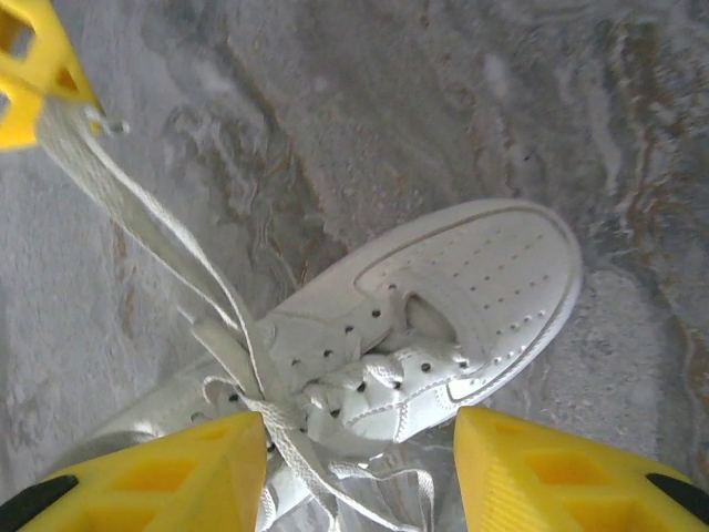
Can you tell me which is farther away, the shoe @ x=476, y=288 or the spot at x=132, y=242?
The farther one is the spot at x=132, y=242.
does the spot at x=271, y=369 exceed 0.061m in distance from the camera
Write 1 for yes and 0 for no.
1
